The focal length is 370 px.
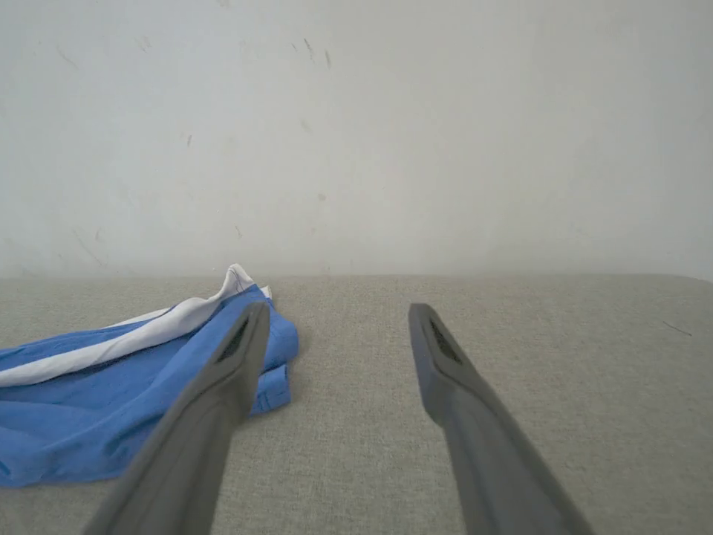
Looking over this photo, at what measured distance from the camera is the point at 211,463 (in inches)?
2.66

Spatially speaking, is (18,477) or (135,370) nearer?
(18,477)

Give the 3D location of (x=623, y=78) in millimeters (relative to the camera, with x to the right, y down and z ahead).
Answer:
(253, -179, 349)

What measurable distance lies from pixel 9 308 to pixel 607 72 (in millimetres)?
669

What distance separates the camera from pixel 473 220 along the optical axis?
0.450m

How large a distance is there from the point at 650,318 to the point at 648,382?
9.0 cm

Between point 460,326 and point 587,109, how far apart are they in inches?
10.04

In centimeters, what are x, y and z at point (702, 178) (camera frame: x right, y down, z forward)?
(36.7, -9.4, 39.1)

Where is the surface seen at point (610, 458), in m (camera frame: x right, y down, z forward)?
(0.151, 0.114, 0.220)

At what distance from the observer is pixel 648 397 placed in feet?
0.846

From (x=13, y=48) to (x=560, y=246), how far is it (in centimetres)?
69.4

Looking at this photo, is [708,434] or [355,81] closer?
[708,434]

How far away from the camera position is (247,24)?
0.357 meters

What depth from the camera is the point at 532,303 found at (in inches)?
13.81

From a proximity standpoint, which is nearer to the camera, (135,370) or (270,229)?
(135,370)

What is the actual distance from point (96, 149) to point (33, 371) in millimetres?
329

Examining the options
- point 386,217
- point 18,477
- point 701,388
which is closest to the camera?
point 18,477

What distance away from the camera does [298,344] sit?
11.32 inches

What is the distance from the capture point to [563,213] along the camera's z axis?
43.2 cm

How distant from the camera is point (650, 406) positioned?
9.86 inches

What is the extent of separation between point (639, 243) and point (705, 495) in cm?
32.0

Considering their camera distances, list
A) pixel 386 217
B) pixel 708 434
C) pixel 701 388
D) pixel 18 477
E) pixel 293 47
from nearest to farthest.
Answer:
1. pixel 18 477
2. pixel 708 434
3. pixel 701 388
4. pixel 293 47
5. pixel 386 217

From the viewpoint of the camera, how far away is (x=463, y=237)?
0.464 metres
